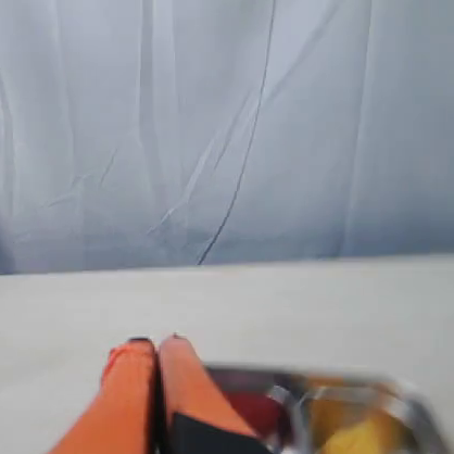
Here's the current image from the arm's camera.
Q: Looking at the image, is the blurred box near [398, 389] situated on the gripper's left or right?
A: right
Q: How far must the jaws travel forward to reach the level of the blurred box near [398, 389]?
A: 23.6 centimetres
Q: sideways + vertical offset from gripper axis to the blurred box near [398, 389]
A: 18.2 centimetres right, then 17.5 centimetres down
